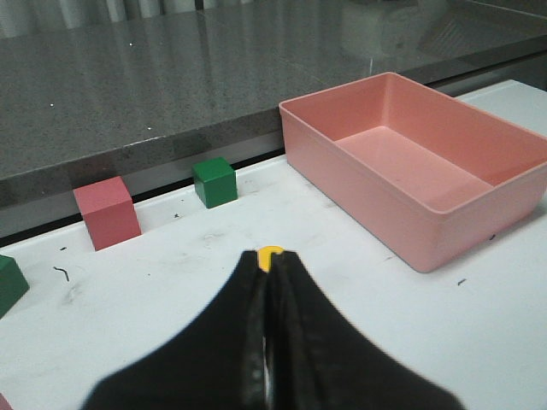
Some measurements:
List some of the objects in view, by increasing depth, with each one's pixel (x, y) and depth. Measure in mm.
- green cube: [13, 284]; 460 mm
- red cube: [106, 207]; 506 mm
- green cube: [214, 179]; 572 mm
- pink plastic bin: [432, 174]; 648 mm

